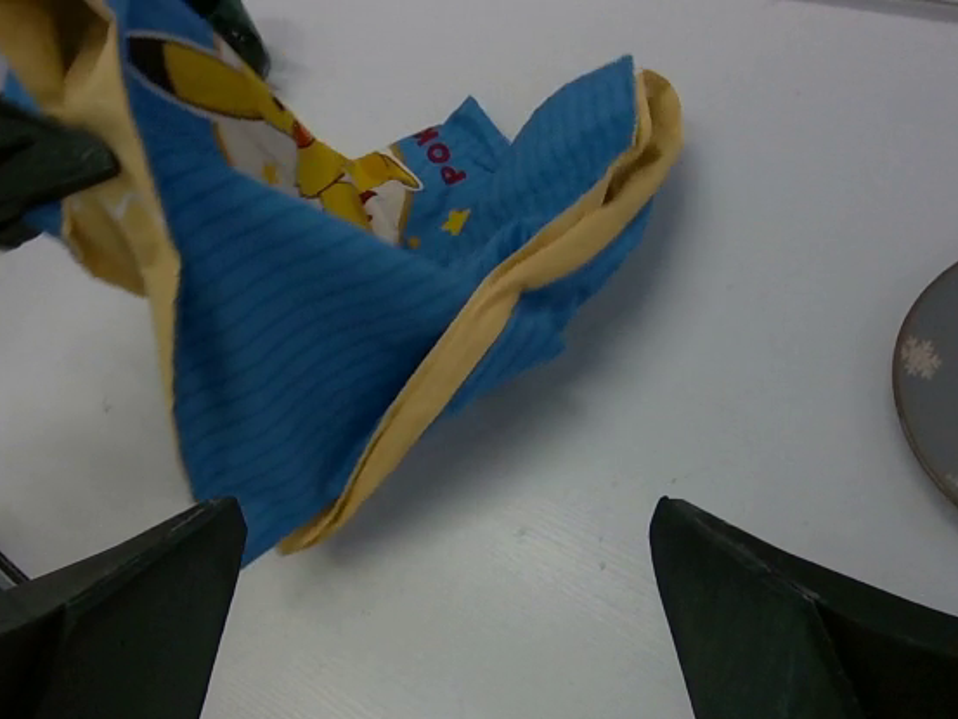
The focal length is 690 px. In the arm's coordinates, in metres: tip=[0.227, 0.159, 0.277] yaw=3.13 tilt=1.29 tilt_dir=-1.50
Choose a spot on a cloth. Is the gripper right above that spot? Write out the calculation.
Cloth: pixel (342, 298)
Where the gripper would land: (572, 643)
Error right in the image ≈ -0.097 m
Error up in the image ≈ 0.164 m
Image right, in the arm's axes = (cos(yaw), sin(yaw)) = (cos(3.13), sin(3.13)) = (-1.000, 0.012)
Image up, in the arm's axes = (-sin(yaw), cos(yaw)) = (-0.012, -1.000)
Move = error right × image right + error up × image up = -0.097 × (-1.000, 0.012) + 0.164 × (-0.012, -1.000) = (0.095, -0.165) m
Goal = tip + move = (0.227, 0.159) + (0.095, -0.165) = (0.322, -0.006) m
Length of the move = √(0.095² + (-0.165)²) = 0.190 m
Lined up (within 0.02 m)? 0.190 ≥ 0.02, so no
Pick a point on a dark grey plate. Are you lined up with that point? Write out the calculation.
Dark grey plate: pixel (946, 371)
Where the gripper would land: (572, 643)
Error right in the image ≈ 0.221 m
Error up in the image ≈ 0.139 m
Image right, in the arm's axes = (cos(yaw), sin(yaw)) = (cos(3.13), sin(3.13)) = (-1.000, 0.012)
Image up, in the arm's axes = (-sin(yaw), cos(yaw)) = (-0.012, -1.000)
Move = error right × image right + error up × image up = 0.221 × (-1.000, 0.012) + 0.139 × (-0.012, -1.000) = (-0.223, -0.136) m
Goal = tip + move = (0.227, 0.159) + (-0.223, -0.136) = (0.004, 0.023) m
Length of the move = √((-0.223)² + (-0.136)²) = 0.261 m
Lined up (within 0.02 m)? 0.261 ≥ 0.02, so no
